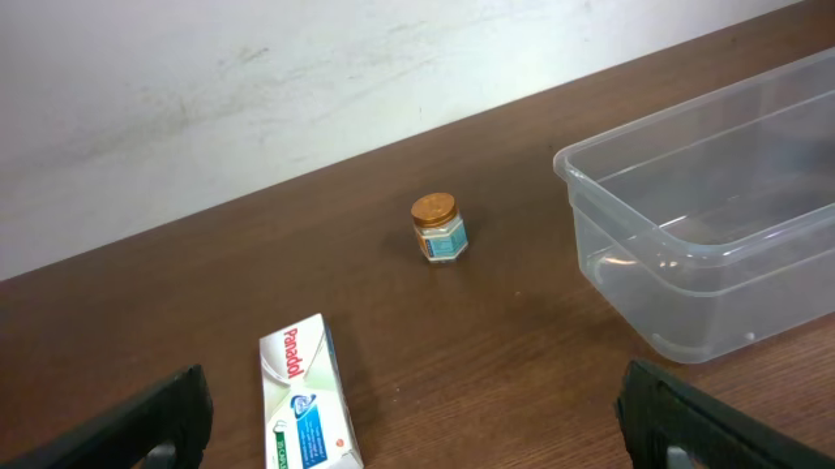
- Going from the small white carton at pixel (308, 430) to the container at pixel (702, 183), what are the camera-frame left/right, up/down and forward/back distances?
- Right 0.287 meters; up 0.156 meters; forward 0.080 meters
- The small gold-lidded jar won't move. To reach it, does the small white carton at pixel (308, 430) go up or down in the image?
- Up
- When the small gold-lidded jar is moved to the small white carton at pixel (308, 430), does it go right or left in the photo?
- Left
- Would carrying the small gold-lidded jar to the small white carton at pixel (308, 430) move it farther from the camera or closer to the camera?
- Closer
